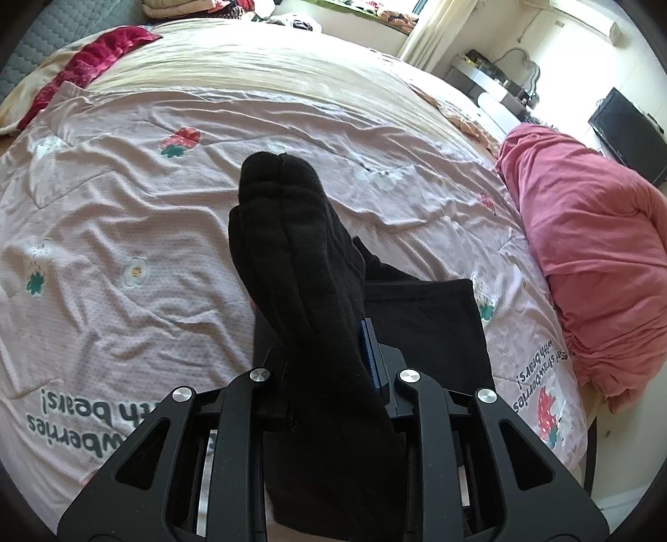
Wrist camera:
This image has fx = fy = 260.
Guess how far the bed at pixel (125, 200) is from the lens.
A: 12cm
B: 21cm
=> B
I'd like the distance from the camera to the flat black garment at pixel (438, 329).
A: 50cm
B: 26cm
=> B
Pixel (367, 84) vs pixel (438, 367): how much deeper into the scene is the first?
A: 125cm
B: 71cm
C: 23cm
D: 40cm
=> D
What's the straight distance from pixel (357, 99) over to the flat black garment at pixel (438, 329)?
A: 55cm
B: 22cm
C: 88cm
D: 35cm
=> A
the depth at pixel (135, 282)?
A: 19cm
B: 9cm
C: 5cm
D: 2cm
=> A
What distance separates pixel (269, 372) from the camera?
A: 15cm
B: 8cm
=> B
